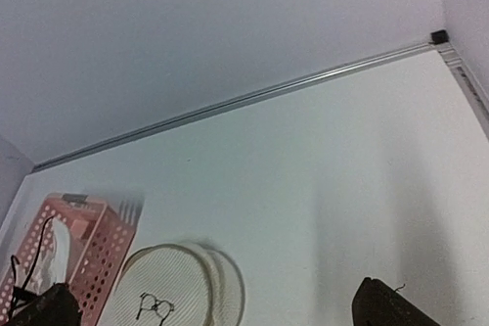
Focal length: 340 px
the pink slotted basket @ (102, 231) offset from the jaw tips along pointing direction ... 299 millimetres
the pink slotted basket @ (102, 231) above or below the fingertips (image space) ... above
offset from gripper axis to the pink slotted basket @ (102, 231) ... left: 170 millimetres, then down: 245 millimetres
